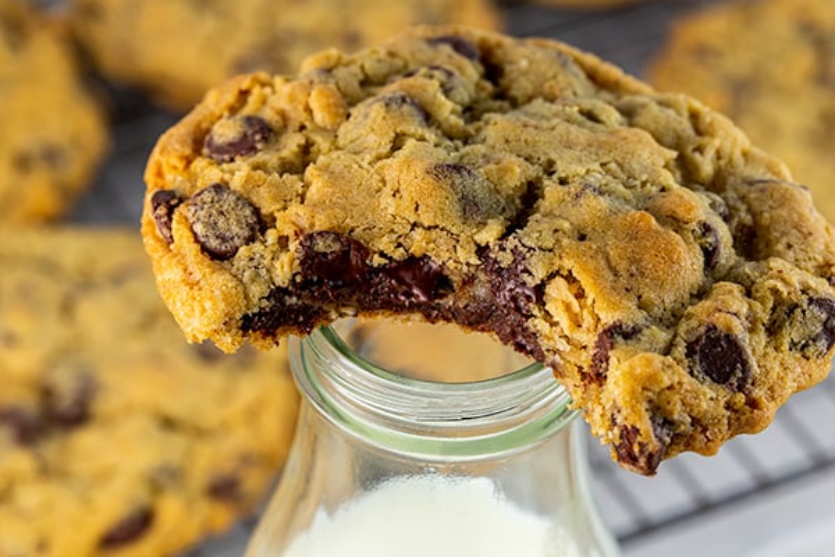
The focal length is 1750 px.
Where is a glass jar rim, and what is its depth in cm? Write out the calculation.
Location: (429, 404)
Endpoints: (295, 379), (568, 424)
Size in pixels = √((568 - 295)² + (424 - 379)²) = 277 px
Physical size ≈ 4.8 cm
Distance from the camera = focal length × physical size / size in pixels = 1750 × 4.8 / 277 = 30.3 cm
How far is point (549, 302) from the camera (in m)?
0.282
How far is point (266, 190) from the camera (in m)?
0.295
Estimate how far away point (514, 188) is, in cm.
29.5
